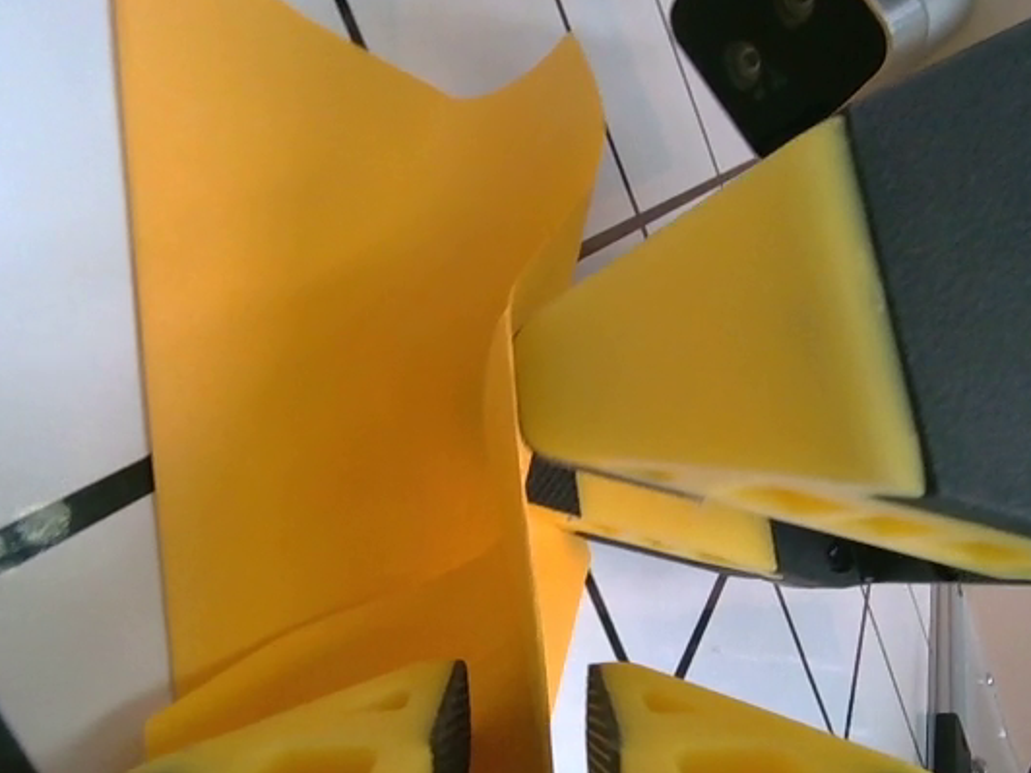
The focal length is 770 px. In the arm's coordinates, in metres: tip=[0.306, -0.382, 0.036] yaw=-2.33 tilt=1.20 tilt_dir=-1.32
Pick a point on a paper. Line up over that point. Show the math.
Paper: at (328, 336)
Where the gripper would land: (529, 696)
Error right in the image ~ -0.018 m
Error up in the image ~ 0.051 m
Image right, in the arm's axes = (cos(yaw), sin(yaw)) = (cos(-2.33), sin(-2.33)) = (-0.688, -0.725)
Image up, in the arm's axes = (-sin(yaw), cos(yaw)) = (0.725, -0.688)
Move = error right * image right + error up * image up = -0.018 * (-0.688, -0.725) + 0.051 * (0.725, -0.688) = (0.049, -0.022) m
New position = tip + move = (0.306, -0.382) + (0.049, -0.022) = (0.355, -0.404) m
Length of the move = sqrt(0.049**2 + (-0.022)**2) = 0.054 m
Already lined up (within 0.02 m)? 0.054 >= 0.02, so no
